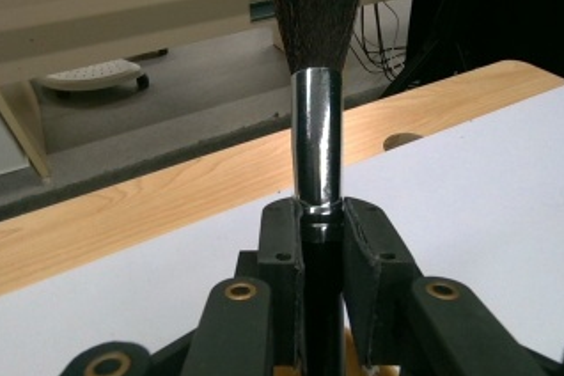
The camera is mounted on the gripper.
Prompt: how wide would u say the silver ferrule at (314,80) is
I need it in mm. Roughly is fine. Spell it out.
Response: Eleven millimetres

Prompt: What's the span of the silver ferrule at (314,80) along its longest direction? I need it in mm. Roughly is fine. Spell it out.
Response: Thirty-nine millimetres

Prompt: Distance of the silver ferrule at (314,80) from the lens? I need it in mm. Roughly is fine. Spell it out.
Response: Eighty-seven millimetres

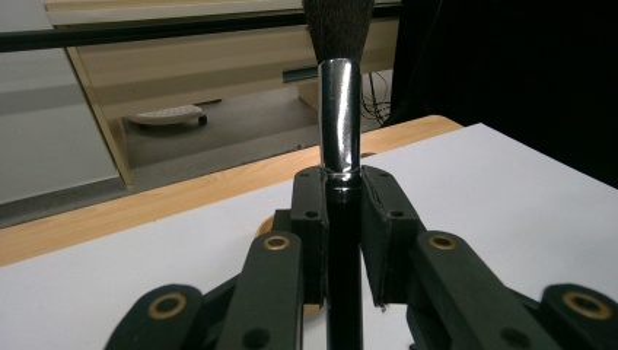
Prompt: Distance of the silver ferrule at (337,70) from the lens? I need it in mm. Roughly is fine. Spell it out.
Response: Eighty-eight millimetres

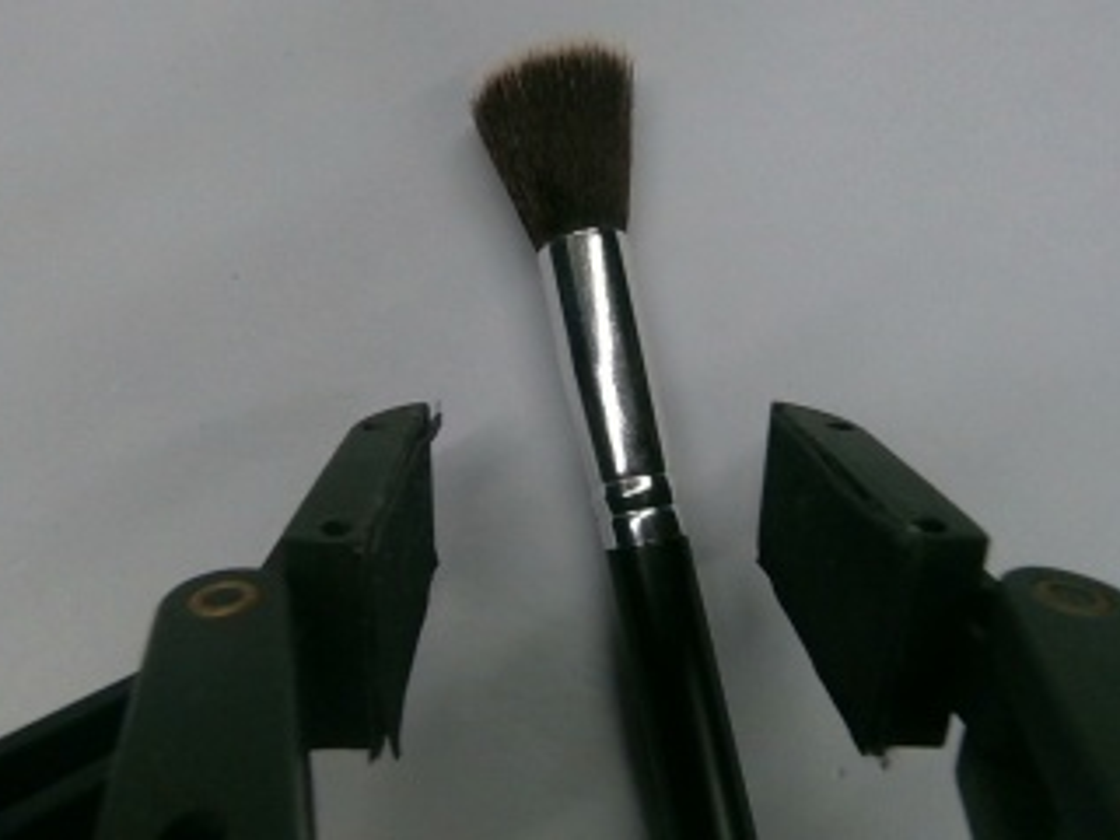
Prompt: Distance of the makeup brush at (551,106) from the lens? I need it in mm. Roughly is fine. Spell it out.
Response: One hundred nine millimetres

